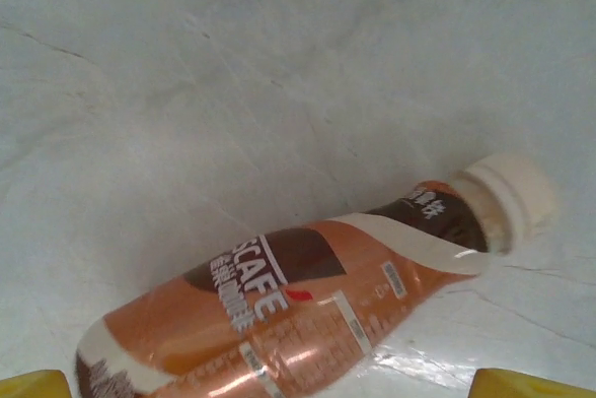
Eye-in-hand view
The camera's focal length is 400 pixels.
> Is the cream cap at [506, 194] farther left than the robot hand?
no
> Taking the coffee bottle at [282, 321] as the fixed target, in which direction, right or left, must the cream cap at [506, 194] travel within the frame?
left
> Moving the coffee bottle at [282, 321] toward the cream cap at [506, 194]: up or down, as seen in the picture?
up
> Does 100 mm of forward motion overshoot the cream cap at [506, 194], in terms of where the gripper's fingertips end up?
yes
